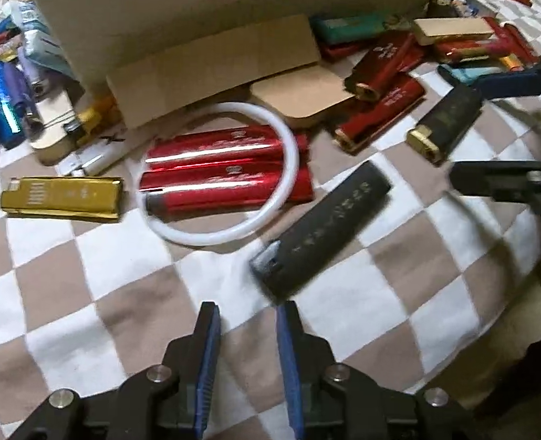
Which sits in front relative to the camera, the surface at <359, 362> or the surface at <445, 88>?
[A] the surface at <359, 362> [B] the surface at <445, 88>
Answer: [A] the surface at <359, 362>
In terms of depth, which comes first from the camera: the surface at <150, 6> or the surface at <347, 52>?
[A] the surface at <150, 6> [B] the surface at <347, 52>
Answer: [A] the surface at <150, 6>
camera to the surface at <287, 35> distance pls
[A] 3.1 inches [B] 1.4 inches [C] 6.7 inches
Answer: [C] 6.7 inches
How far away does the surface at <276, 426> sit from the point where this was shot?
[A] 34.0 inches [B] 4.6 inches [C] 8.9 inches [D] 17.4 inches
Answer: [B] 4.6 inches
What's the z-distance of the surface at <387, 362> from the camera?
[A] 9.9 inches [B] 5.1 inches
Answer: [B] 5.1 inches
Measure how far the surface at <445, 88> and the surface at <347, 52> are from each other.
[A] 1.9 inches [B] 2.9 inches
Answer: [B] 2.9 inches
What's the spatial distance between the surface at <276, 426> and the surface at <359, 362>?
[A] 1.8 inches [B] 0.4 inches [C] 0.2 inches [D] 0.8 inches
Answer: [A] 1.8 inches
